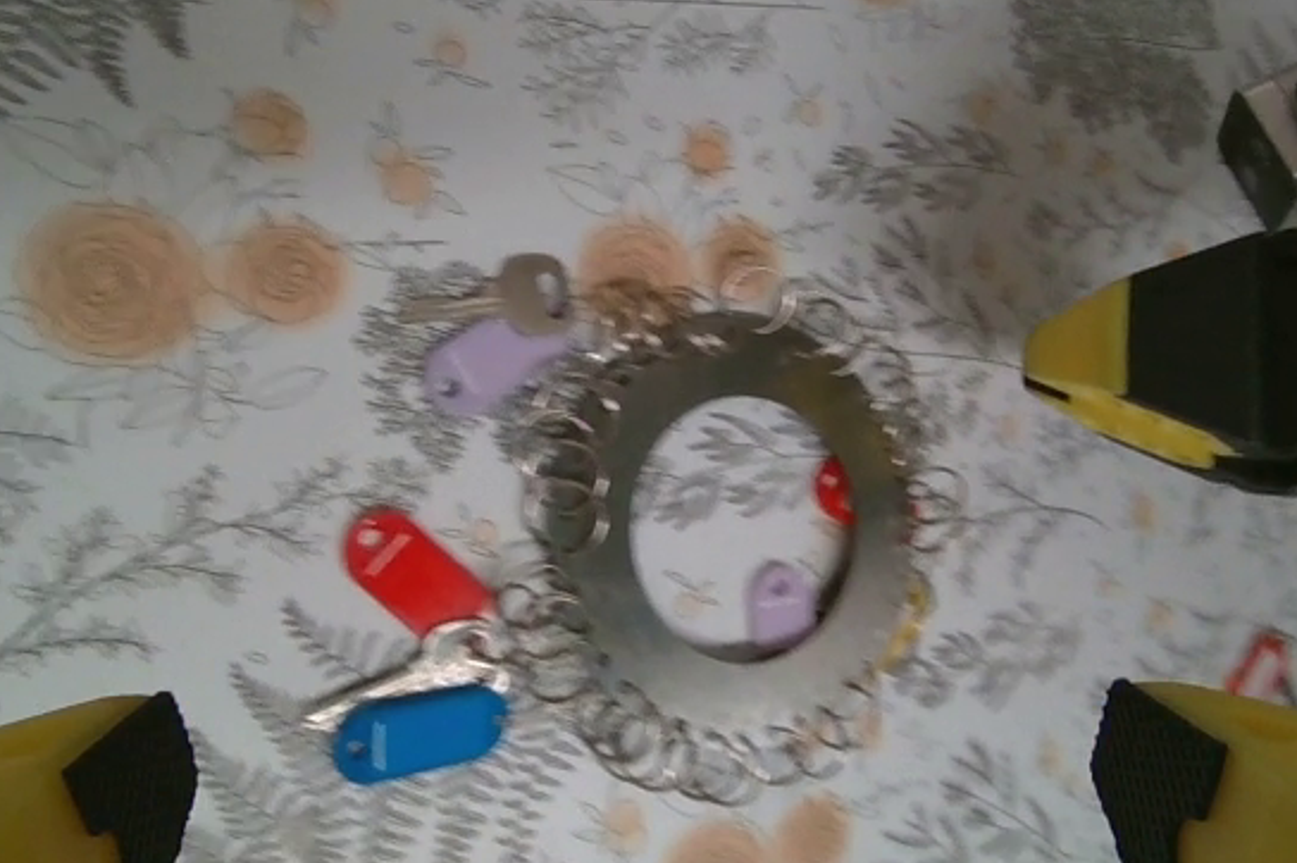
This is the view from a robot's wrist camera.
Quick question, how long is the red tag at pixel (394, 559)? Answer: 40 millimeters
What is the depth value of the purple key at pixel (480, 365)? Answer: 269 millimeters
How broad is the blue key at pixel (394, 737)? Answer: 21 millimeters
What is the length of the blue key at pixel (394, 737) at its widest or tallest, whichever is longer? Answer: 47 millimeters
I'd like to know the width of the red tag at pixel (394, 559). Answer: 21 millimeters
